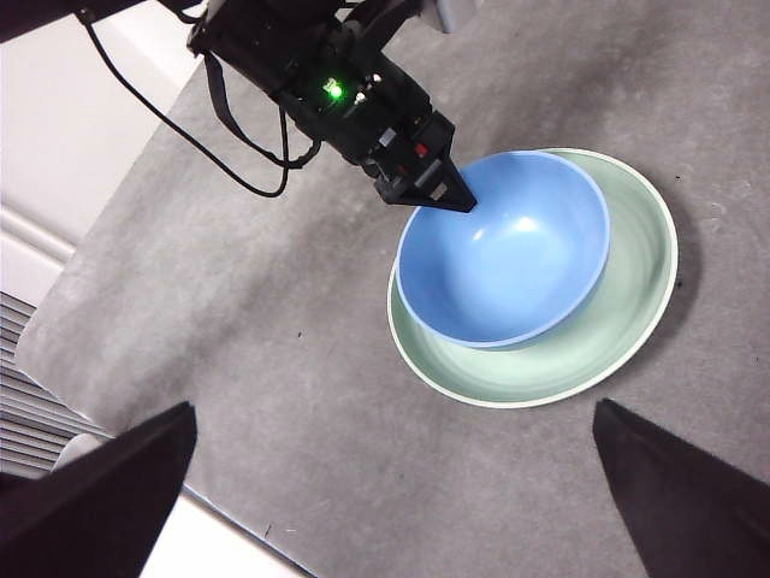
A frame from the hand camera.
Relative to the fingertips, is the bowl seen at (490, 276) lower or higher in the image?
higher

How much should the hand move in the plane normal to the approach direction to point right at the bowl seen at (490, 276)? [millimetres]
69 to the right, 63 down

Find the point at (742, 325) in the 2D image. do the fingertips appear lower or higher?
lower

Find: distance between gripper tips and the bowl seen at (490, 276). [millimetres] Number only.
281

